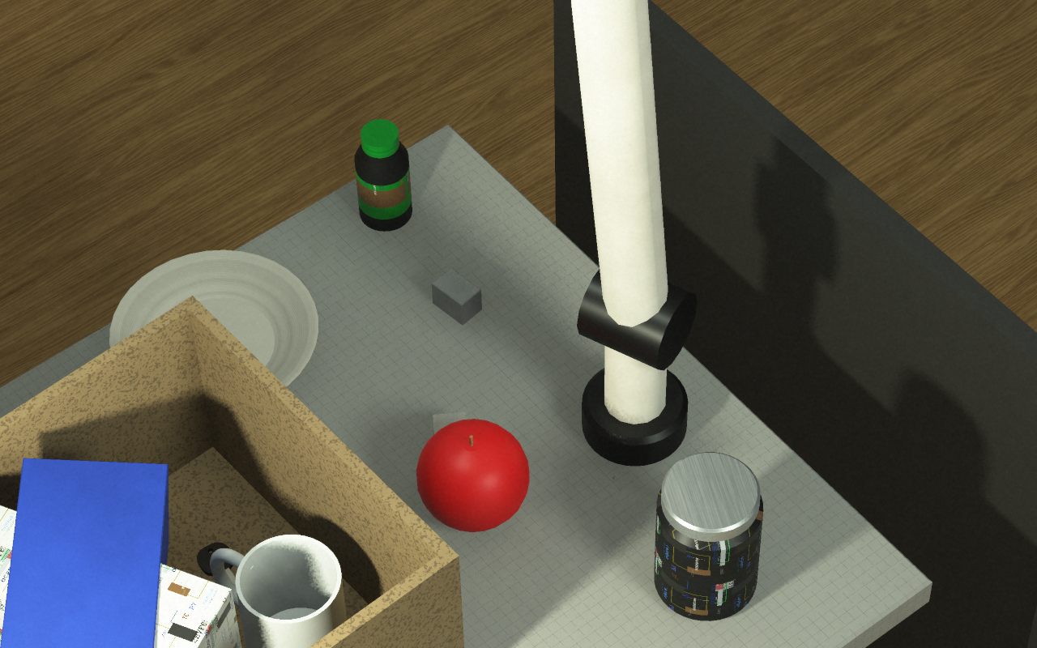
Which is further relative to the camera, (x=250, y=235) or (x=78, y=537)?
(x=250, y=235)

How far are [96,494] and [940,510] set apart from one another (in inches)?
28.23

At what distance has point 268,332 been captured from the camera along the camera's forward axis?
2249mm

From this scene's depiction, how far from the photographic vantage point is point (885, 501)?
2.369 metres

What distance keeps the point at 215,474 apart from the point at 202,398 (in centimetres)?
6.8

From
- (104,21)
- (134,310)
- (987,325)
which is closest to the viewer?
(987,325)

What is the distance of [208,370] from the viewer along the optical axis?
82.31 inches

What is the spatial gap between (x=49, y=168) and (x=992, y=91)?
1.071m

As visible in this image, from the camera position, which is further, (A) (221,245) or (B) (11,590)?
(A) (221,245)

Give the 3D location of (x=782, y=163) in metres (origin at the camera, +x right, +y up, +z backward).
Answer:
(0.205, 0.125, -2.218)

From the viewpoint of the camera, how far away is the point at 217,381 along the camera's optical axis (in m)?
2.089

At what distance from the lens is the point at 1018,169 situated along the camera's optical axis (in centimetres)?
317.6

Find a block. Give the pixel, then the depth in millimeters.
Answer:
(456, 296), 2239 millimeters

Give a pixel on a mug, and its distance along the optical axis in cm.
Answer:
(284, 590), 206.5 cm

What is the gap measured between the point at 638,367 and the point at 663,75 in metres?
0.314

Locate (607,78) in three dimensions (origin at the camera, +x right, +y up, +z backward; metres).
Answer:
(0.056, 0.155, -1.801)

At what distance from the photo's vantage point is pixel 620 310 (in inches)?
80.28

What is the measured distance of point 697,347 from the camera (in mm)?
2511

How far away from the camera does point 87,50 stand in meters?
3.314
